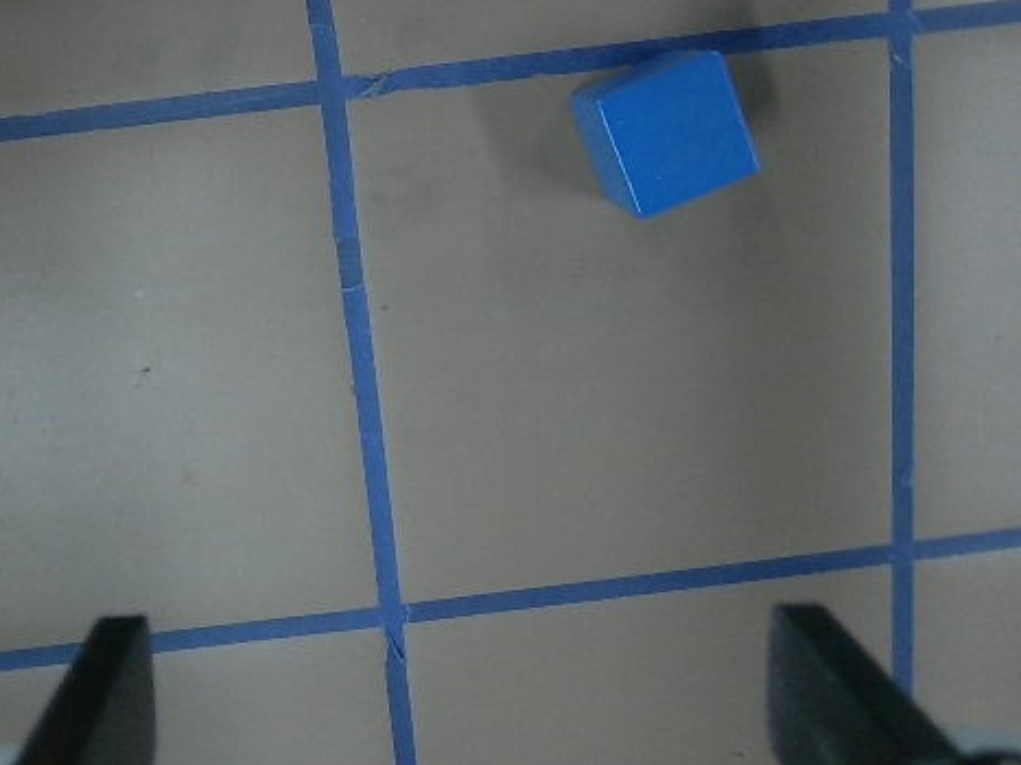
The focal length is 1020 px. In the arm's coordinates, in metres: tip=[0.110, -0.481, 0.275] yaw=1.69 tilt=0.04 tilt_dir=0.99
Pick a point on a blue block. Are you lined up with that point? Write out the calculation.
Blue block: pixel (663, 125)
Spot straight below the gripper: (389, 313)
Offset right in the picture ≈ 0.101 m
Offset up in the picture ≈ 0.079 m
Picture right, in the arm's axes = (cos(yaw), sin(yaw)) = (cos(1.69), sin(1.69)) = (-0.119, 0.993)
Picture up, in the arm's axes = (-sin(yaw), cos(yaw)) = (-0.993, -0.119)
Move = offset right × picture right + offset up × picture up = 0.101 × (-0.119, 0.993) + 0.079 × (-0.993, -0.119) = (-0.090, 0.091) m
Target = tip + move = (0.110, -0.481) + (-0.090, 0.091) = (0.020, -0.390) m
Length of the move = √((-0.090)² + 0.091²) = 0.128 m
Lined up (within 0.02 m)? 0.128 ≥ 0.02, so no
